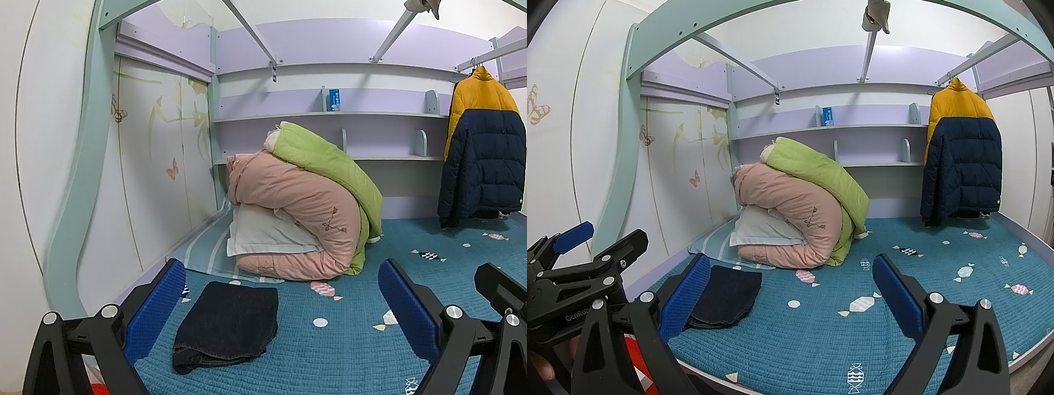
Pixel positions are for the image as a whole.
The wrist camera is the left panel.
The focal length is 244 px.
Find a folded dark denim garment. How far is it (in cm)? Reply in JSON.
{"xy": [228, 323], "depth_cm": 56.8}
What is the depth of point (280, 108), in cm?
131.7
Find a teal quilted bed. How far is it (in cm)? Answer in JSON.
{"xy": [341, 380], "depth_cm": 41.4}
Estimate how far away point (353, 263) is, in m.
0.86
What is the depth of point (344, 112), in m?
1.14
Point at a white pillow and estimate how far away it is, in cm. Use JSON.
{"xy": [266, 234], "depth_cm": 86.4}
